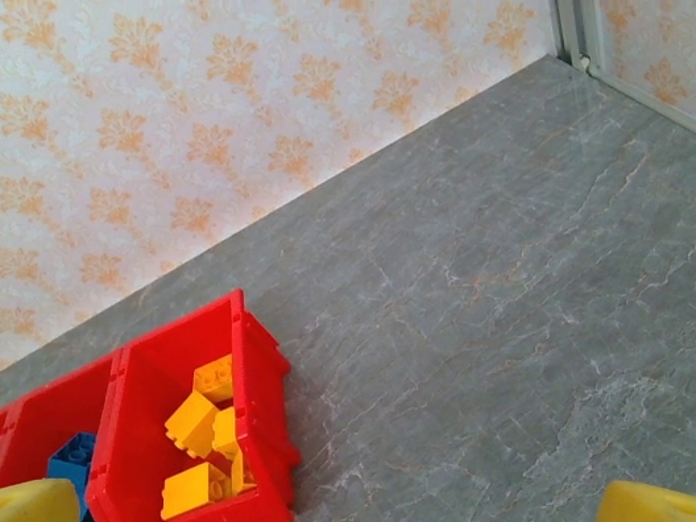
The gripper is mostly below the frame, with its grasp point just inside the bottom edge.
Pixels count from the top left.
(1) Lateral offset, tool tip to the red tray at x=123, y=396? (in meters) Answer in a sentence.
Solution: The arm's lateral step to align the jaws with the red tray at x=123, y=396 is 0.168 meters to the left.
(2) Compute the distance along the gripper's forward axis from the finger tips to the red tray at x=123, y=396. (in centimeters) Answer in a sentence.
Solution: Depth-wise, along the approach, the red tray at x=123, y=396 lies in front of the fingers by 26.3 centimeters.
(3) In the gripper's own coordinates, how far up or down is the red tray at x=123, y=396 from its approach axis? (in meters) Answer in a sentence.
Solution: The TCP, moving up or down in the gripper frame to center on the red tray at x=123, y=396, needs to go 0.161 meters down.
